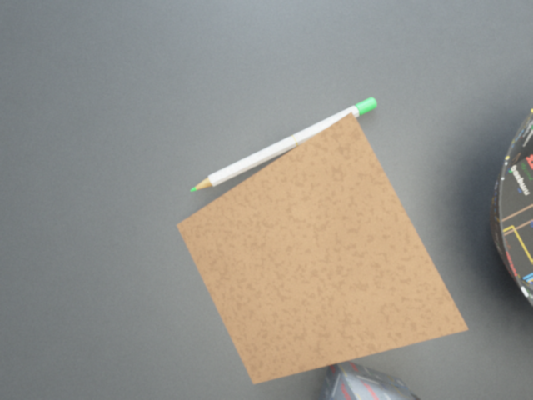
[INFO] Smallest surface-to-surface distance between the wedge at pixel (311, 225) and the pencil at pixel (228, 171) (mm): 11 mm
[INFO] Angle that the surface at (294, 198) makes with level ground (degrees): 39 degrees
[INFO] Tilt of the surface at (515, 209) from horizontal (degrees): 0 degrees
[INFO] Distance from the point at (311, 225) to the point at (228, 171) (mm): 82 mm
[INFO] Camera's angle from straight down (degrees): 5 degrees
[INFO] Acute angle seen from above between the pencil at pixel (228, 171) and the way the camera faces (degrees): 66 degrees
